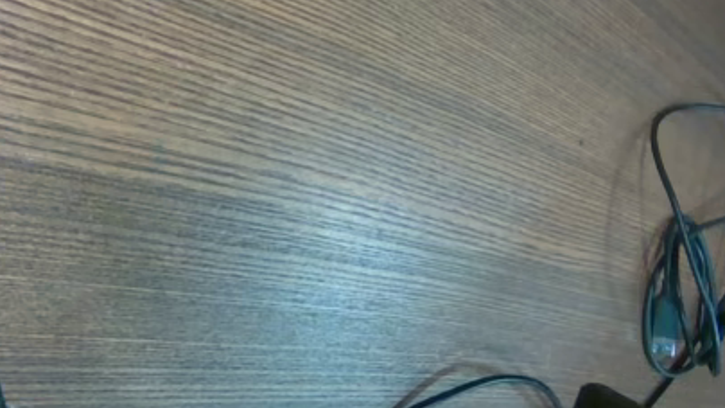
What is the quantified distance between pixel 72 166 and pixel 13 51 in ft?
0.106

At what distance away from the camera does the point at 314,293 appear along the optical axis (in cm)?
20.5

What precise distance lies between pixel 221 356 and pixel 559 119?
0.203m

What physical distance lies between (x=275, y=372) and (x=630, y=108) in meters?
0.256

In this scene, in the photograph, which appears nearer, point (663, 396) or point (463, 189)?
point (463, 189)

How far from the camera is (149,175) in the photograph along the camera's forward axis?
163mm

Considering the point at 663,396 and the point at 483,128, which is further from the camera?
the point at 663,396

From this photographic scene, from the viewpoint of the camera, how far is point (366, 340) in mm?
223

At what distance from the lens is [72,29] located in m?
0.147

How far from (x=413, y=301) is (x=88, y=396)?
0.420 feet

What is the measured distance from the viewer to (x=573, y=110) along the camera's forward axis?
0.305 meters

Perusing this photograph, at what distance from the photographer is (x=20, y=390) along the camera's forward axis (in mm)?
143

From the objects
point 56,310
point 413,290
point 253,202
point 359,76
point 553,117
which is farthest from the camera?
point 553,117

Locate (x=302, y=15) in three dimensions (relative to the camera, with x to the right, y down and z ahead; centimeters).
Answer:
(-2.1, -6.4, 19.5)

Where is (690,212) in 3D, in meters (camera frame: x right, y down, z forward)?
(0.210, 0.006, 0.400)

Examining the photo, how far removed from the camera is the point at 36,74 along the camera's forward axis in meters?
0.142

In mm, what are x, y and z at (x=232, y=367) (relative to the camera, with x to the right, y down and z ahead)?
(-42, 53, 185)

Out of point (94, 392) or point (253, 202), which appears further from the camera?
point (253, 202)

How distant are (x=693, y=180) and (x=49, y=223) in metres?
0.391

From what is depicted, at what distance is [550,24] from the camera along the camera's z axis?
0.947 feet

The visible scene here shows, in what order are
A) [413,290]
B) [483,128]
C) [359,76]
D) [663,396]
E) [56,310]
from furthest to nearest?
[663,396]
[483,128]
[413,290]
[359,76]
[56,310]

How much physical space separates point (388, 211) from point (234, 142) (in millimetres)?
71

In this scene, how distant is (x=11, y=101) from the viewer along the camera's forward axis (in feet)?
0.453
